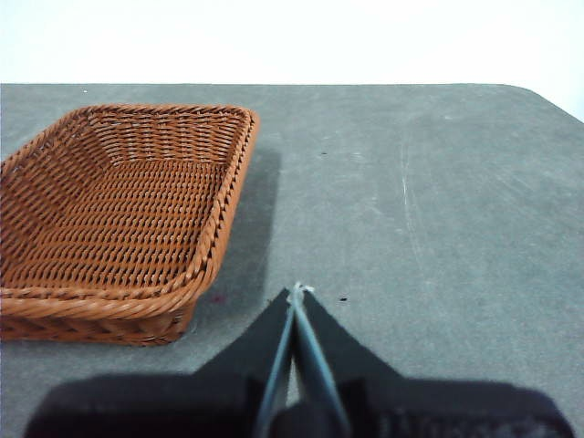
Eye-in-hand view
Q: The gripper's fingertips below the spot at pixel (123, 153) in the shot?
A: yes
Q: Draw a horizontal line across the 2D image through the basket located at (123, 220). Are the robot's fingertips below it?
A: yes
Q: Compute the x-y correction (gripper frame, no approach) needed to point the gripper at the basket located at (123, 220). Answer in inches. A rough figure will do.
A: 6 left / 2 down
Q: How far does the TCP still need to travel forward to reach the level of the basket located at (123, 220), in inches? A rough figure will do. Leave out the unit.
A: 8
